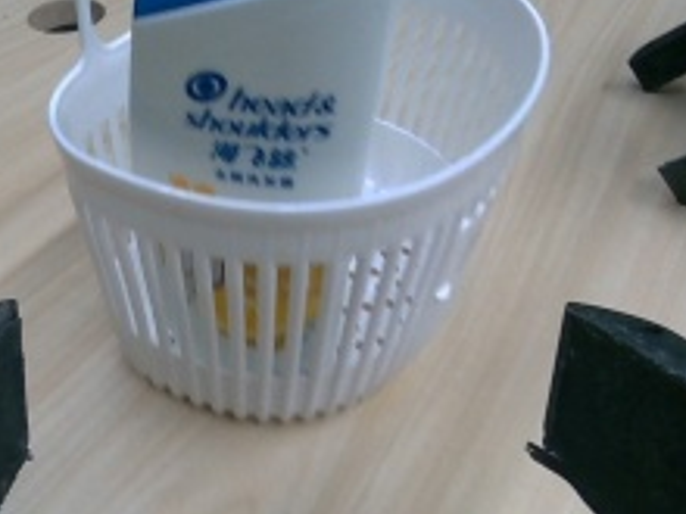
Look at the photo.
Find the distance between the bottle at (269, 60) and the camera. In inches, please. 5.5in
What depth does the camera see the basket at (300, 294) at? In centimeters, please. 17.2cm
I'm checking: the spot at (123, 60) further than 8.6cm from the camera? Yes
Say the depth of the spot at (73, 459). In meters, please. 0.206m
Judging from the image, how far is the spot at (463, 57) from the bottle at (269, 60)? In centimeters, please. 12.4cm
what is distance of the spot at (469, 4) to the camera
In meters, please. 0.239m
